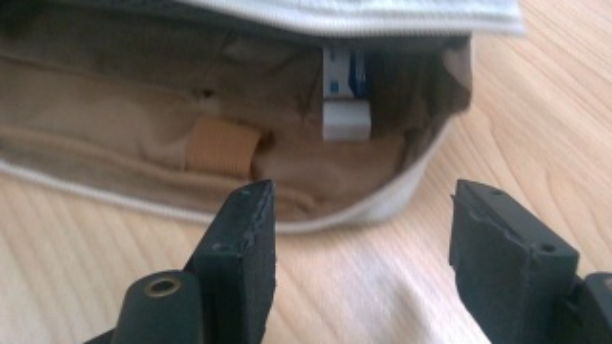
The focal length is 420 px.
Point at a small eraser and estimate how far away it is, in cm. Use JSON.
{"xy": [347, 115], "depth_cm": 14.7}
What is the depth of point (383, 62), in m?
0.163
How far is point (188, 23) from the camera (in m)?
0.176
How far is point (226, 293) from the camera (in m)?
0.069
